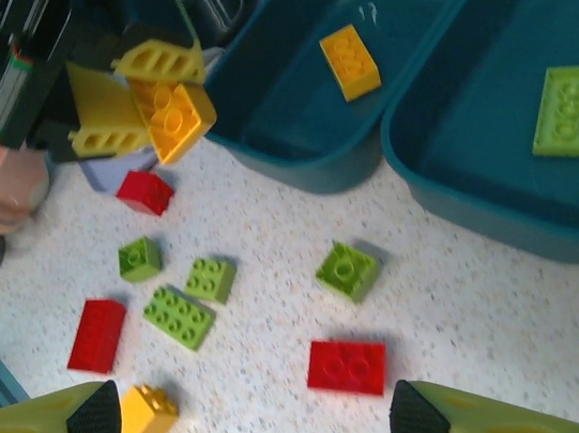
If a push sent the orange-yellow lego at (x=147, y=418) sliding away from the green lego at (x=347, y=271), which direction would it head from the camera's viewpoint, left or right?
Left
What sign is the orange-yellow lego at (x=147, y=418)'s horizontal offset from centre if rightward counts as positive, positive or negative?
Negative
